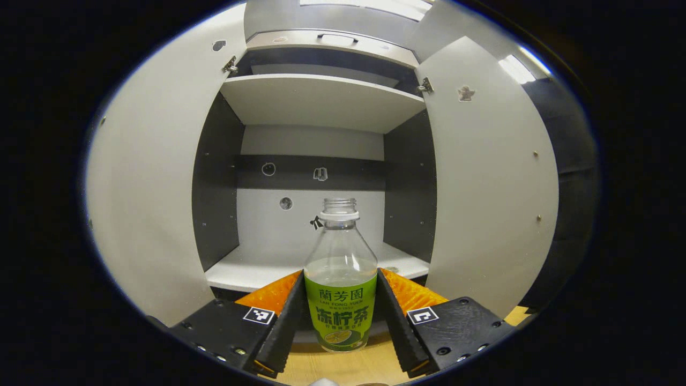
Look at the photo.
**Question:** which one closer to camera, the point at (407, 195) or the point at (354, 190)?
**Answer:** point at (407, 195)

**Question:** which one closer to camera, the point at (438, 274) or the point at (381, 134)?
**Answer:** point at (438, 274)

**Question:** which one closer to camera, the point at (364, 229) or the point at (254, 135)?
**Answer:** point at (254, 135)

